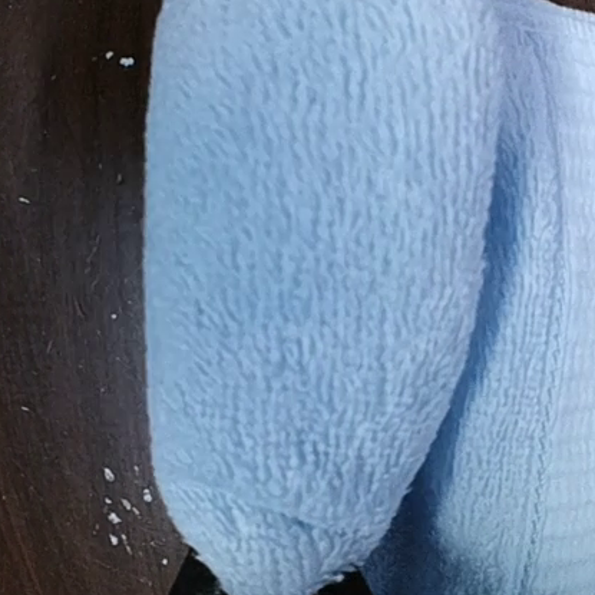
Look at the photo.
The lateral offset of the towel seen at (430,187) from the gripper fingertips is 2 centimeters to the right.
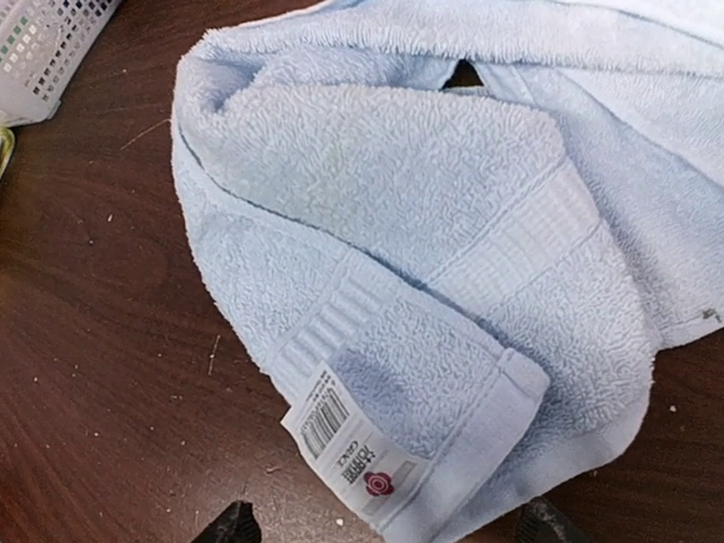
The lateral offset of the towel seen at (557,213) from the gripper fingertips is 5 centimeters to the right.
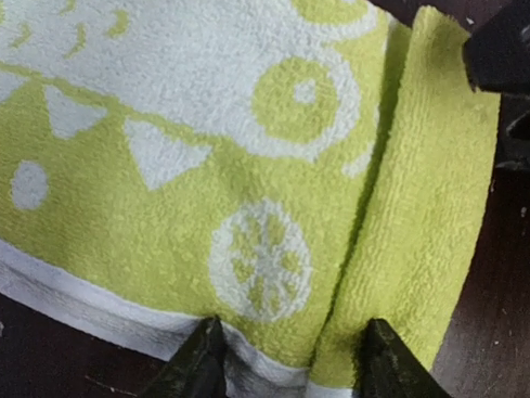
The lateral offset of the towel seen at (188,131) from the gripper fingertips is 3 centimeters to the left.
